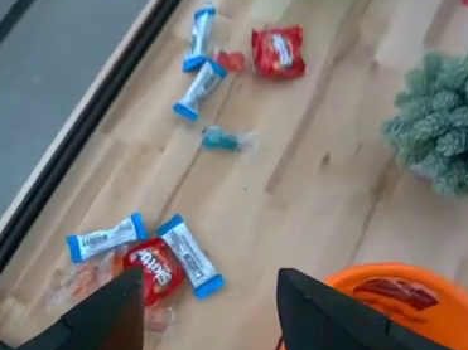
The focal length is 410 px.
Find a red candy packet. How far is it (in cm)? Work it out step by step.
Pixel: (276, 42)
Endpoints: (254, 56), (300, 51)
Apparent size = sqrt((300 - 254)^2 + (56 - 51)^2) = 46 px
Physical size: about 5.8 cm
Distance from the camera = focal length * physical size / apparent size = 410 * 5.8 / 46 = 51.7 cm
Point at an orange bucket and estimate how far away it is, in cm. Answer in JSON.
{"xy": [414, 296], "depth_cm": 33.5}
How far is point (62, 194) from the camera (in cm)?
51.1
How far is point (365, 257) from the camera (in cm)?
44.5
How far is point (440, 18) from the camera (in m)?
0.519
